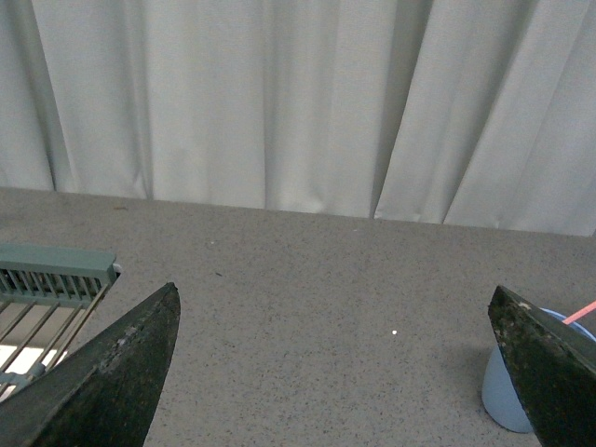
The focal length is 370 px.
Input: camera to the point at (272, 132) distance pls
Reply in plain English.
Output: Roughly 59.5 cm.
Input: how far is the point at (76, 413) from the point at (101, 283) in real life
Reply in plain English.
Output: They're about 48.9 cm apart.
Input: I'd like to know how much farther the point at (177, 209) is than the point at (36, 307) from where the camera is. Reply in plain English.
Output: My estimate is 14.8 cm.
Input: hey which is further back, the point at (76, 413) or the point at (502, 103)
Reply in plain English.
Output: The farther one is the point at (502, 103).
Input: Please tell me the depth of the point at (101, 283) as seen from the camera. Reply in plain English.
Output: Roughly 49.2 cm.
